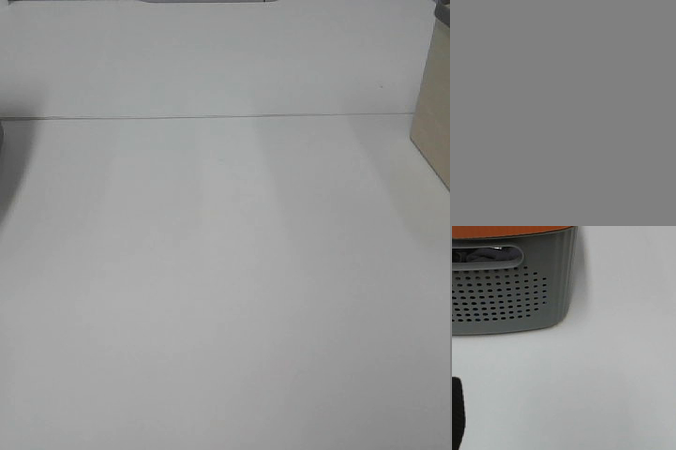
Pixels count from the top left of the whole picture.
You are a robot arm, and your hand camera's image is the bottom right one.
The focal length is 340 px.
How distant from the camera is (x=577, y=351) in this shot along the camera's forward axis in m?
0.450

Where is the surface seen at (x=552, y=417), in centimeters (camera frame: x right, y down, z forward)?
(-1.3, 8.8, 39.4)

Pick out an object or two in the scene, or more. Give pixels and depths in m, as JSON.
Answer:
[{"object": "slot handle", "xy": [459, 254], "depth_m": 0.400}]

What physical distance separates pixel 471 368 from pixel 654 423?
0.225 metres

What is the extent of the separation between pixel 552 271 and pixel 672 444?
22.9 centimetres

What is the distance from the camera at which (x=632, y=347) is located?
0.458m

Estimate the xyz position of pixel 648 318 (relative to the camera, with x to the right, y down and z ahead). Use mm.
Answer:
(121, -28, 491)

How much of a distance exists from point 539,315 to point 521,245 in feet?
0.402

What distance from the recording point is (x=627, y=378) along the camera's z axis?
16.82 inches

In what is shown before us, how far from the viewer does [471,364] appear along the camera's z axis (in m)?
0.433

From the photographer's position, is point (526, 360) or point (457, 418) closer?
point (457, 418)

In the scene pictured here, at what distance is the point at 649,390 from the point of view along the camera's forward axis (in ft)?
1.372

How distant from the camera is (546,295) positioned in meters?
0.410

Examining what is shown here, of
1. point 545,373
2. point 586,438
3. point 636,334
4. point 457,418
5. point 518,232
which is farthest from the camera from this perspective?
point 636,334

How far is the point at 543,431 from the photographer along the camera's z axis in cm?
38.4

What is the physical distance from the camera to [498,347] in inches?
17.74

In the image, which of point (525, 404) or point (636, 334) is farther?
point (636, 334)

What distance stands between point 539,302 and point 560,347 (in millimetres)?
72
